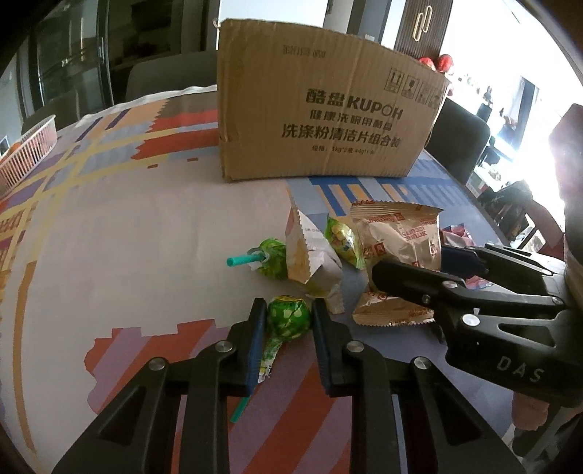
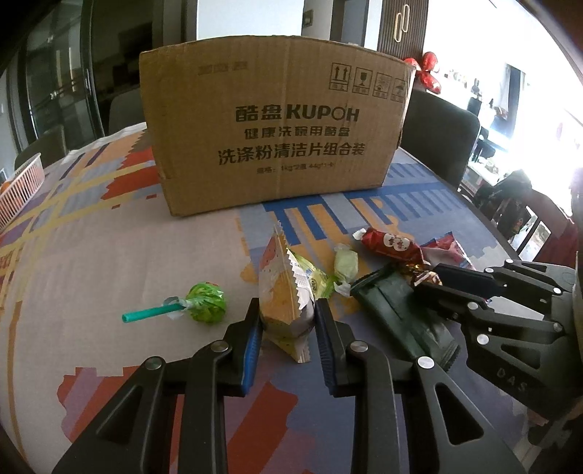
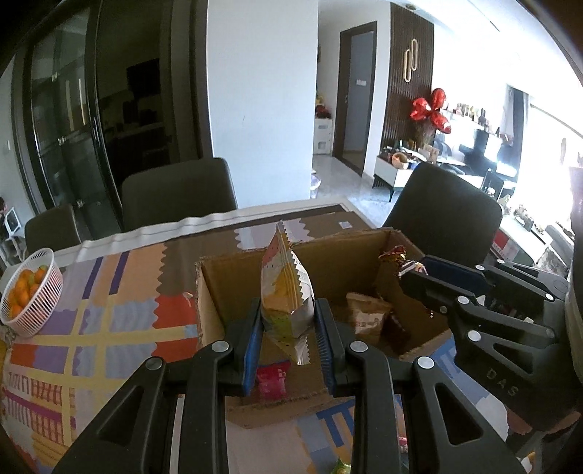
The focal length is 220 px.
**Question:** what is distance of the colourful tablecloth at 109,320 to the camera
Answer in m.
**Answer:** 0.295

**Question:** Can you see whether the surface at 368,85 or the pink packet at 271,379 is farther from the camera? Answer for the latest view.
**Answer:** surface at 368,85

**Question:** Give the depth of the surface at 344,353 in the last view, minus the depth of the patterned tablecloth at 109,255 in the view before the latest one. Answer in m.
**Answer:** -0.082

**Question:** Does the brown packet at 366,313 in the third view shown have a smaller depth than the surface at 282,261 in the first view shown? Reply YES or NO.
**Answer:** NO

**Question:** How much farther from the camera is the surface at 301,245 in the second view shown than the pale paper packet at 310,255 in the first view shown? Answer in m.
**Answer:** 0.078

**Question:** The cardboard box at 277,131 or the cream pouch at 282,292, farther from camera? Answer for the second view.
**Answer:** cardboard box

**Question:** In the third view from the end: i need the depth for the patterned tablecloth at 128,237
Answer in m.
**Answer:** 0.152

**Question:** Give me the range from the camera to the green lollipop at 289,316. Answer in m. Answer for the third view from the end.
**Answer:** 0.107

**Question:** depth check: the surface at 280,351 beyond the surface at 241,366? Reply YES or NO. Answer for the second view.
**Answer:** YES

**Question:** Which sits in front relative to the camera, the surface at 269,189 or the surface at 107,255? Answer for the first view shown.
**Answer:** surface at 107,255

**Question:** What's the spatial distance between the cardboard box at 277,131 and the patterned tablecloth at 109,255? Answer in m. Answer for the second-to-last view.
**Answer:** 0.184

